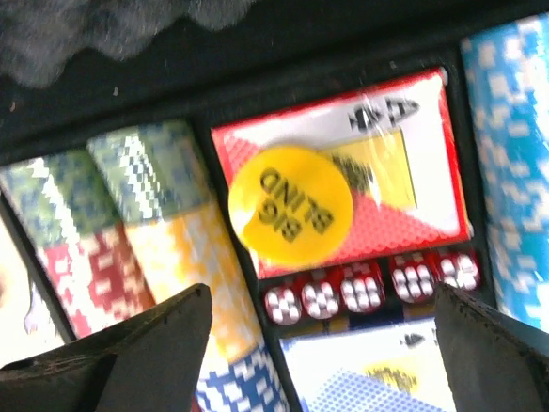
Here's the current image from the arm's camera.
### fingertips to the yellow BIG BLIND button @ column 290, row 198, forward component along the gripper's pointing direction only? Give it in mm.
34 mm

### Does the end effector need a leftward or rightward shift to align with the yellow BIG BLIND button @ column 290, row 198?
left

